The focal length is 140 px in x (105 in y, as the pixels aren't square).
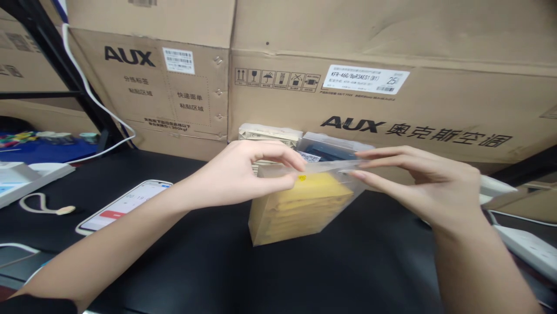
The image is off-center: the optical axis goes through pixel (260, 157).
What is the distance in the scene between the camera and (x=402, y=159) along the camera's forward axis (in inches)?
5.79

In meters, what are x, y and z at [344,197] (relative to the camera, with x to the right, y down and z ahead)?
(0.119, 0.074, 0.193)

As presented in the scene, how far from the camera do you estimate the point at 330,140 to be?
0.974 feet

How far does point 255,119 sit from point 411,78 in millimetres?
320

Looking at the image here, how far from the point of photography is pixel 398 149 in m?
0.16

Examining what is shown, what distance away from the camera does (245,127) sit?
1.077ft

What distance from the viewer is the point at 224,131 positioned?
1.308 feet

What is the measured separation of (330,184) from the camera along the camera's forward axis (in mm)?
171

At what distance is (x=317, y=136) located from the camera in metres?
0.31

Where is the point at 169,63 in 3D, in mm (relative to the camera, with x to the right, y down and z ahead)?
(-200, -274, 302)

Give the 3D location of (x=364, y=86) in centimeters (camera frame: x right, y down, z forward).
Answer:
(20.8, -18.7, 27.3)

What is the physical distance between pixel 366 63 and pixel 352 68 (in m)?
0.02

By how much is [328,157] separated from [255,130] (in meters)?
0.19

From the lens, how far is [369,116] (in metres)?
0.30

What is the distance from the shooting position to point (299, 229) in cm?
24.2
